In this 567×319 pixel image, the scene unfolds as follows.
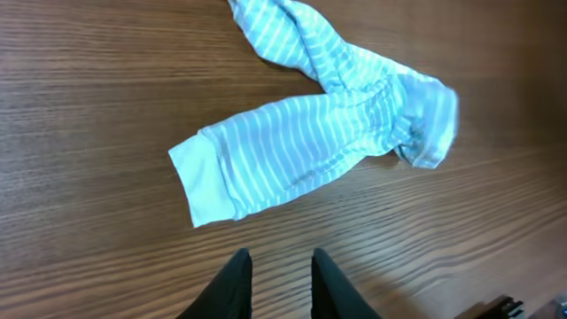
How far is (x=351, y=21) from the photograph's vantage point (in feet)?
0.971

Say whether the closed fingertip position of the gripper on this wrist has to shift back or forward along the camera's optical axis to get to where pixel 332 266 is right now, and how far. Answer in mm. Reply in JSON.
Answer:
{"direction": "back", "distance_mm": 17}

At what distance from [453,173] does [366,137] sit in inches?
6.77

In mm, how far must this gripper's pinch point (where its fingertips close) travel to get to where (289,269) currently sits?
189

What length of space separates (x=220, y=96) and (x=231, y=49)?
0.041 metres

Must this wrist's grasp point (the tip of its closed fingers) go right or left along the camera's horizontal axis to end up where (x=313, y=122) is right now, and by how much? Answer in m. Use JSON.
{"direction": "right", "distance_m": 0.027}

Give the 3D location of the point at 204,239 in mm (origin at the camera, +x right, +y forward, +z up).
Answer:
(-65, 235, -65)

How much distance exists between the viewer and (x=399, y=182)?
13.12 inches

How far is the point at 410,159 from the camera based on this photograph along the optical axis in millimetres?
308

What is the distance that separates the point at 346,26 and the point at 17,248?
32.5cm

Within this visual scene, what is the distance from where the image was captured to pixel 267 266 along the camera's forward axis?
10.26 inches

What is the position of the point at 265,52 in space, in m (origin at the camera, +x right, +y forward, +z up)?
(-0.016, 0.240, 0.090)

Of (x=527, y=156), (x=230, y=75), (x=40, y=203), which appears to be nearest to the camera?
(x=40, y=203)

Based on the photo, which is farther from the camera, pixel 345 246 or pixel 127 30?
pixel 345 246

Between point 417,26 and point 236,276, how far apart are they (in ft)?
1.218

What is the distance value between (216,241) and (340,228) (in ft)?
0.421

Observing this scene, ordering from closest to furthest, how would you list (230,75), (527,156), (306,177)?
1. (230,75)
2. (306,177)
3. (527,156)

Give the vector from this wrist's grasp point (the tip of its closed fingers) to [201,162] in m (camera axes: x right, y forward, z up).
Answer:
(-0.062, 0.123, 0.032)

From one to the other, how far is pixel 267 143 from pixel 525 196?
0.474 m

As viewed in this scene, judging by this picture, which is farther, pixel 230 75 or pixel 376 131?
pixel 376 131

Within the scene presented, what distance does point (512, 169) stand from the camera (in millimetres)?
446

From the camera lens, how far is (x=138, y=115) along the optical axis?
211 mm

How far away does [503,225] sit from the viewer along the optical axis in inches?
17.29

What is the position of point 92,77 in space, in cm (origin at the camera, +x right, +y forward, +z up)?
(-13.3, 19.7, 5.7)

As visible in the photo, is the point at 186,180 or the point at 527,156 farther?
the point at 527,156

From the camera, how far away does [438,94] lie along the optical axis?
0.895 ft

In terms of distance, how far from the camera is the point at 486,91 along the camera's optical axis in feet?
1.338
